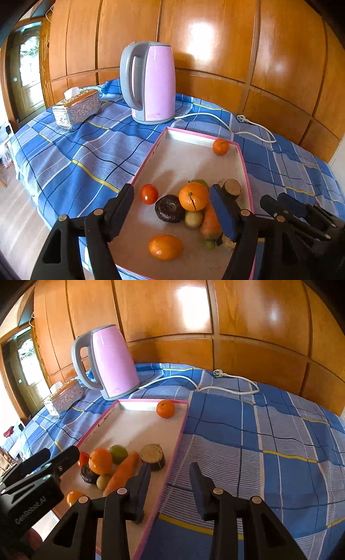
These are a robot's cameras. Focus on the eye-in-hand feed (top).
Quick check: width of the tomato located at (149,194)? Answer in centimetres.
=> 2.6 cm
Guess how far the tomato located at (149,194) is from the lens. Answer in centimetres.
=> 17.6 cm from the camera.
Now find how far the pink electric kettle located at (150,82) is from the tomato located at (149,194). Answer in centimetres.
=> roughly 26.8 cm
